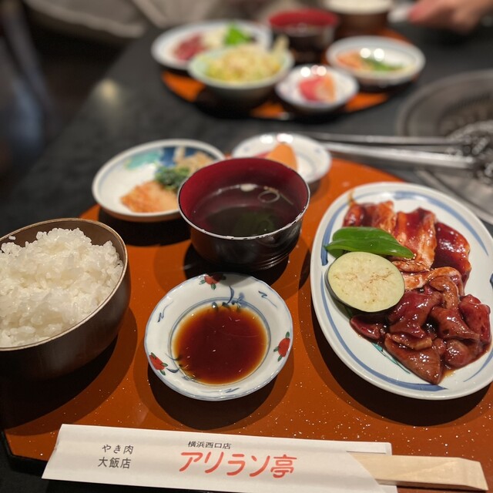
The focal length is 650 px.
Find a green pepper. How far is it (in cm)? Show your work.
Pixel: (366, 242)
Edges: (332, 238), (412, 252)
Size in pixels = √((412 − 332)² + (252 − 238)²) = 81 px
Real size ≈ 6.6 cm
Depth = focal length × real size ÷ size in pixels = 650 × 6.6 ÷ 81 = 53.0 cm
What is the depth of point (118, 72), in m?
0.937
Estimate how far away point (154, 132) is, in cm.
80.6
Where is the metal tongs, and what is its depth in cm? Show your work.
Pixel: (404, 150)
Edges: (300, 133), (484, 161)
Size in pixels = √((484 − 300)² + (161 − 133)²) = 186 px
Real size ≈ 20.3 cm
Depth = focal length × real size ÷ size in pixels = 650 × 20.3 ÷ 186 = 70.9 cm
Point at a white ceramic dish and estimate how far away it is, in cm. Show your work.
Pixel: (219, 296)
Edges: (145, 345), (290, 317)
Size in pixels = √((290 − 145)² + (345 − 317)²) = 148 px
Real size ≈ 11.2 cm
Depth = focal length × real size ÷ size in pixels = 650 × 11.2 ÷ 148 = 49.2 cm
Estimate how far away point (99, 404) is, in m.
0.471
